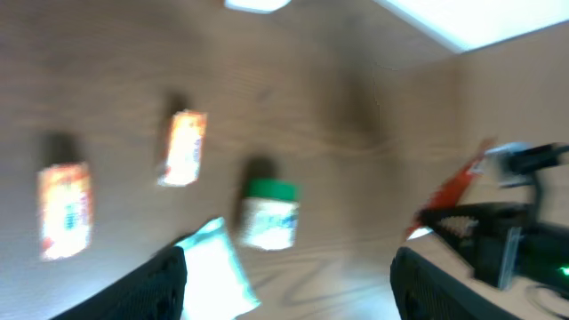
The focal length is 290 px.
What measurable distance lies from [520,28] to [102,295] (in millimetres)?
1062

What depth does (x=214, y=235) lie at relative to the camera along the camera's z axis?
0.358 metres

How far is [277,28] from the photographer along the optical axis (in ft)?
1.471

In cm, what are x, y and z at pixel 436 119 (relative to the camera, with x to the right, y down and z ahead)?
(40.3, -11.0, 77.1)

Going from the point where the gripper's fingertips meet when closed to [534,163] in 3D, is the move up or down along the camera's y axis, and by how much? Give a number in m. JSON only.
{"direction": "up", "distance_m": 0.031}

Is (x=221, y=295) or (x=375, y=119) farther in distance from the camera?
(x=375, y=119)

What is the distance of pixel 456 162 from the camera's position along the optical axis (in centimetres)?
83.9

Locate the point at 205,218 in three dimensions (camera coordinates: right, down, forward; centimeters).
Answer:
(-10.2, 7.3, 36.6)

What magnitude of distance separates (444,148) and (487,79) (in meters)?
0.275

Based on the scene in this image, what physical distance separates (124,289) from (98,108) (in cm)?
29.4

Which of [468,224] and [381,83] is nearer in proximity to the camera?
[468,224]

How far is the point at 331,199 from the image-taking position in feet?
1.672

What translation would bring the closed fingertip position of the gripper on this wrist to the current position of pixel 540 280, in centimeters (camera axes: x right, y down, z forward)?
(21.5, 6.8, 14.6)

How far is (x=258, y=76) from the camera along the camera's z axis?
42.3 cm

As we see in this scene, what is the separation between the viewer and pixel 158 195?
33.2 centimetres

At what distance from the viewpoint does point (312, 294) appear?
0.475 meters

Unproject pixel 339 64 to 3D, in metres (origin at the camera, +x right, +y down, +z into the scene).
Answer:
(0.098, -0.178, 0.535)

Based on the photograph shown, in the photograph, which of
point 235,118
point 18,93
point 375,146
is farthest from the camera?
point 375,146

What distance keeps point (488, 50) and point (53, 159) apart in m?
1.068

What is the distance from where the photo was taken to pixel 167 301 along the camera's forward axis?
8.5 centimetres

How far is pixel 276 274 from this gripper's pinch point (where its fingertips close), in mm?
364

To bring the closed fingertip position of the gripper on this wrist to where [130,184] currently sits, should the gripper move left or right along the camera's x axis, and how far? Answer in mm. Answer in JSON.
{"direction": "left", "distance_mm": 170}

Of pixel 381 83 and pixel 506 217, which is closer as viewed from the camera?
pixel 506 217

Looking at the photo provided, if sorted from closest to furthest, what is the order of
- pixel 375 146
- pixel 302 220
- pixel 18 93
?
1. pixel 18 93
2. pixel 302 220
3. pixel 375 146

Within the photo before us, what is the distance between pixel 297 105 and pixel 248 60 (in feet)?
0.344

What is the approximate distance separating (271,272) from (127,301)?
15.24 inches

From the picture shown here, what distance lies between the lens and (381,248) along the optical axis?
598 millimetres
